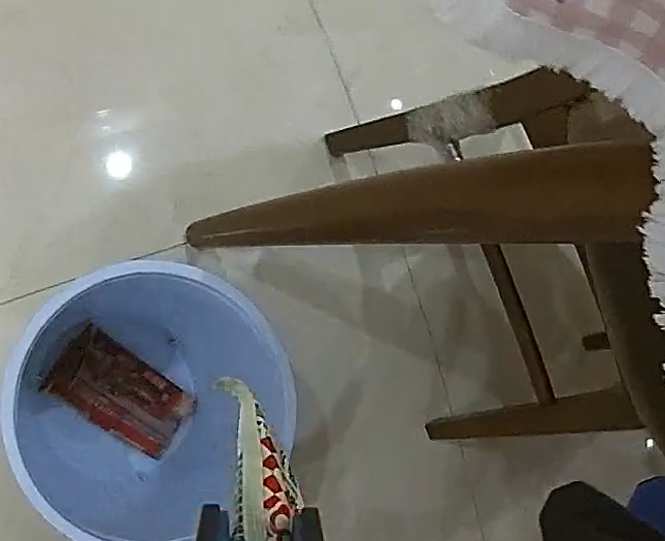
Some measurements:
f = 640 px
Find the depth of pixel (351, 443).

0.832 meters

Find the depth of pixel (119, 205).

0.740 meters

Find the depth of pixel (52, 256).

0.695 meters

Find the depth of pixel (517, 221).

0.388 meters

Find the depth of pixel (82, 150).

0.729 meters

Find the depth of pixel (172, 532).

0.508 meters

